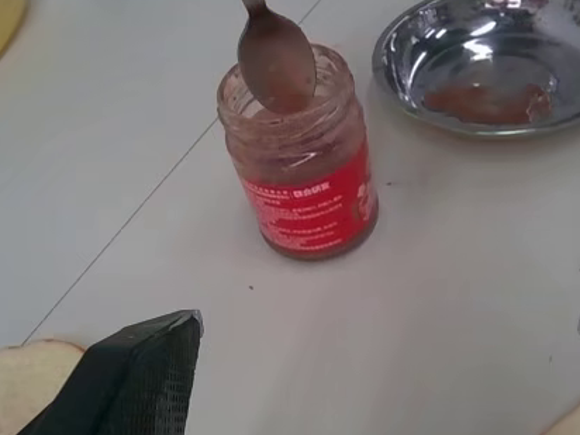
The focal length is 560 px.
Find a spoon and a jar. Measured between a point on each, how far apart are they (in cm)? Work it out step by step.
Spoon: pixel (276, 57), depth ~ 19.4 cm
Jar: pixel (300, 162), depth ~ 20.8 cm
Offset in the image plane ~ 3.5 cm
Depth offset = 20.8 - 19.4 = 1.4 cm
Straight-line distance = sqrt(offset in the image plane**2 + depth offset**2) = sqrt(3.5**2 + 1.4**2) = 3.8 cm
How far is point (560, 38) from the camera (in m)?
0.31
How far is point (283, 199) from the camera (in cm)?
22.2
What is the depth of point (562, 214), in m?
0.25
